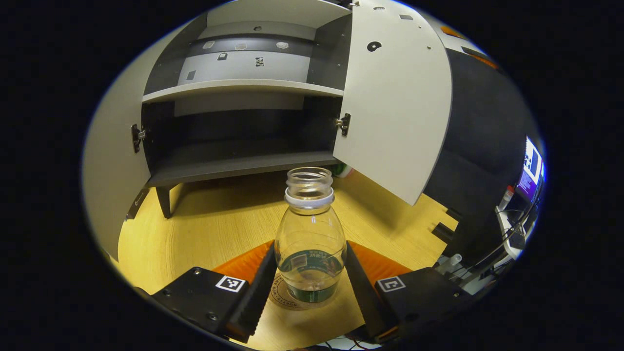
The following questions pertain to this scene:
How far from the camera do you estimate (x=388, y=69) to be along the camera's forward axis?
0.641 feet

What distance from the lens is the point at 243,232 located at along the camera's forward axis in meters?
0.28

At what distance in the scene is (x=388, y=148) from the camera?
0.24m

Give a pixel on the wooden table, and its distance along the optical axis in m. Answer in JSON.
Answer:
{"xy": [204, 228], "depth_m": 0.259}

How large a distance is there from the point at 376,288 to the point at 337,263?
4.7 cm

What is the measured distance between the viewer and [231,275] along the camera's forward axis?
7.4cm

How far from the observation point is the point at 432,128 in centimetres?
16.2

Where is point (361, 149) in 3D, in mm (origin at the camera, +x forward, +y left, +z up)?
(296, -102, 66)

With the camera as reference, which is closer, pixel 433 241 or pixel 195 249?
pixel 195 249

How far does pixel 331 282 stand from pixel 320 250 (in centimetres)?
4.5

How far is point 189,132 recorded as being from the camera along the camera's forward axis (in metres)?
0.39

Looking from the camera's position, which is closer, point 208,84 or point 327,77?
point 208,84

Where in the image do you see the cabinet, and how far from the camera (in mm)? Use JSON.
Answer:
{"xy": [233, 166], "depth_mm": 285}

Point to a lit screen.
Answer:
(532, 171)

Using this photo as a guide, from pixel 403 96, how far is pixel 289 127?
44.2cm

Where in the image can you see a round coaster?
(280, 299)

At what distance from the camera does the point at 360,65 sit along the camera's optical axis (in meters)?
0.25

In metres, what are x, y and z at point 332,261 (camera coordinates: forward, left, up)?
(0.104, -0.016, -0.073)

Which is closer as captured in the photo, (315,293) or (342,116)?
(315,293)

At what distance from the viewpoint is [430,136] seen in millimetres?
169

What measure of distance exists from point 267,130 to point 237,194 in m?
0.29
